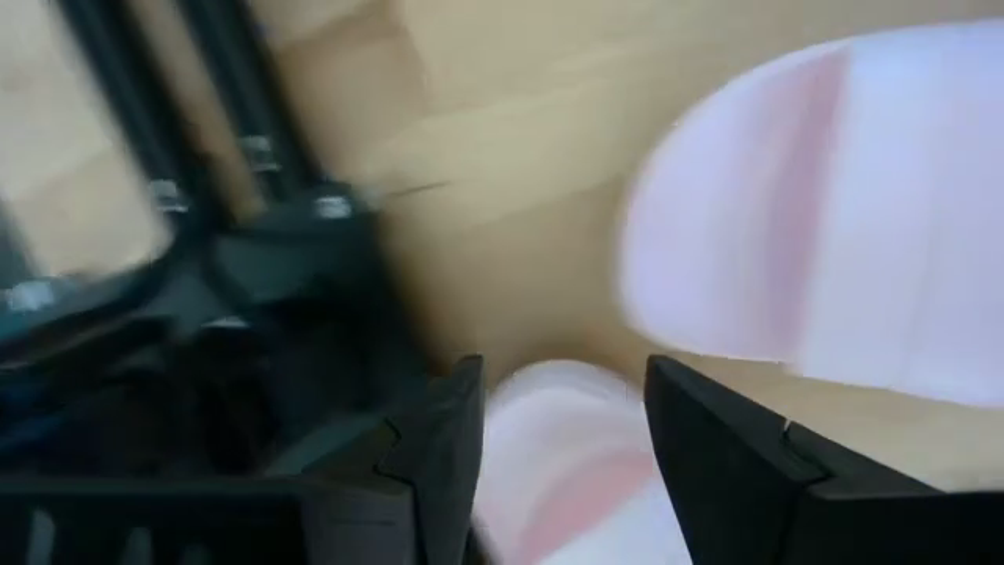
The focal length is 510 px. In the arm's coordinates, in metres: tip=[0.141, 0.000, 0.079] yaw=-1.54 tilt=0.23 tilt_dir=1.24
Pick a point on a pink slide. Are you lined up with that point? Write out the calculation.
Pink slide: pixel (813, 237)
Spot straight below the gripper: (585, 275)
Error right in the image ~ 0.068 m
Error up in the image ~ 0.022 m
Image right, in the arm's axes = (cos(yaw), sin(yaw)) = (cos(-1.54), sin(-1.54)) = (0.031, -1.000)
Image up, in the arm's axes = (-sin(yaw), cos(yaw)) = (1.000, 0.031)
Move = error right * image right + error up * image up = 0.068 * (0.031, -1.000) + 0.022 * (1.000, 0.031) = (0.024, -0.067) m
New position = tip + move = (0.141, 0.000) + (0.024, -0.067) = (0.165, -0.067) m
Distance to move = sqrt(0.024**2 + (-0.067)**2) = 0.071 m
Lined up (within 0.02 m)? 0.071 >= 0.02, so no
